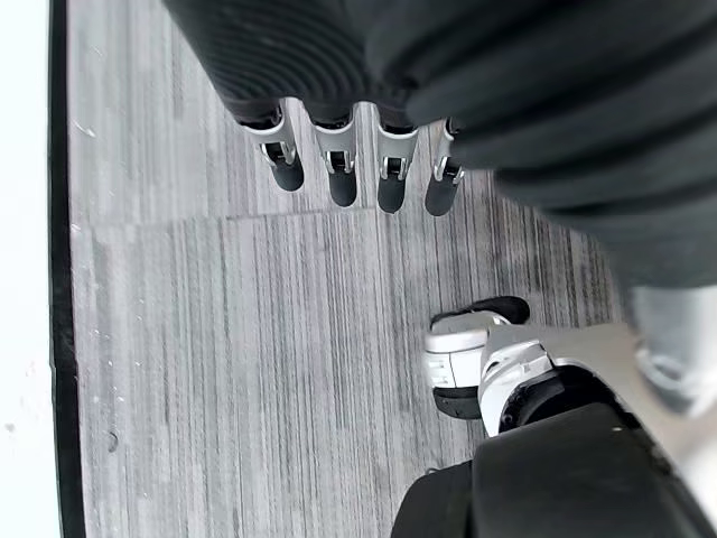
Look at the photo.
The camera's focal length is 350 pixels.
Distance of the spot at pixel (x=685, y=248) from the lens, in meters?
About 0.084 m
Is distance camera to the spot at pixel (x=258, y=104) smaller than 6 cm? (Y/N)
N
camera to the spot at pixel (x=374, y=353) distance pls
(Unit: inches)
About 27.1 in
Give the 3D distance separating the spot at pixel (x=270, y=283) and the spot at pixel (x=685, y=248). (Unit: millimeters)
About 682 mm
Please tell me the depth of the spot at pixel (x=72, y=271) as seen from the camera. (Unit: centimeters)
About 73.3 cm
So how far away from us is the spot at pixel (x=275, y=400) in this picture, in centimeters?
About 69.7 cm
